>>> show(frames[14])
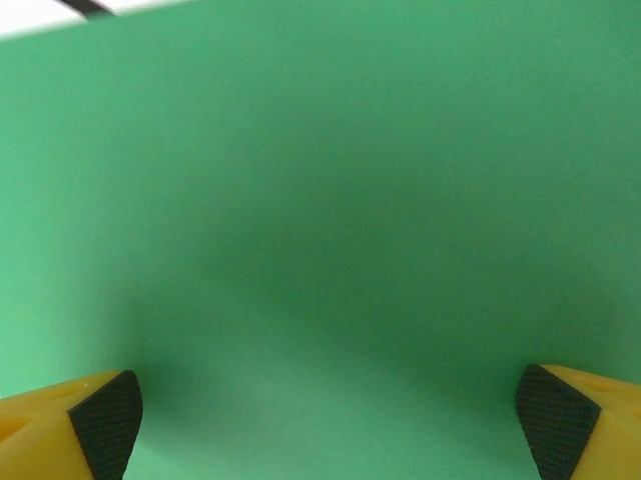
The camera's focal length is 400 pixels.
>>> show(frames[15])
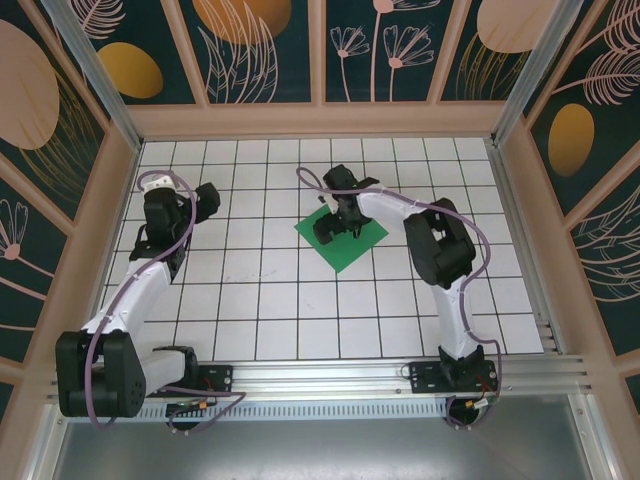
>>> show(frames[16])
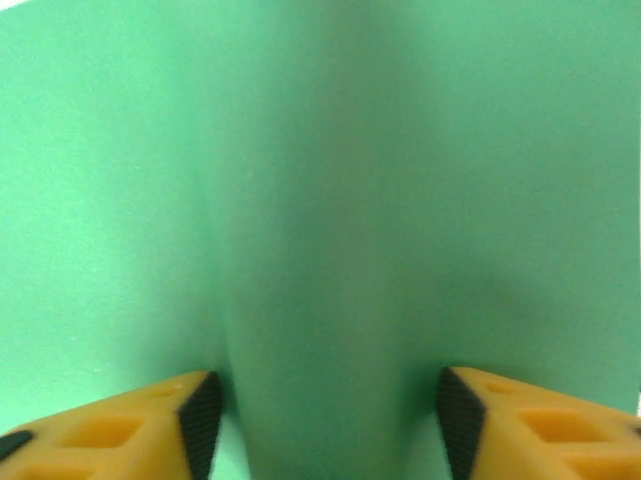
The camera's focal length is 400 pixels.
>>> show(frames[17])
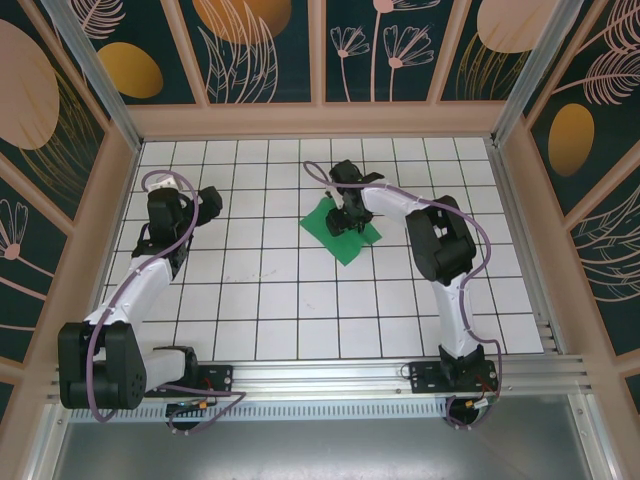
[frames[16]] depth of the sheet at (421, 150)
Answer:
Somewhere near 3.1in.
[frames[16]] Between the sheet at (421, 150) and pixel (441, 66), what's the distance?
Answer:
approx 0.6in
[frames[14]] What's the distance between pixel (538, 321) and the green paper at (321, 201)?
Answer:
approx 2.3in
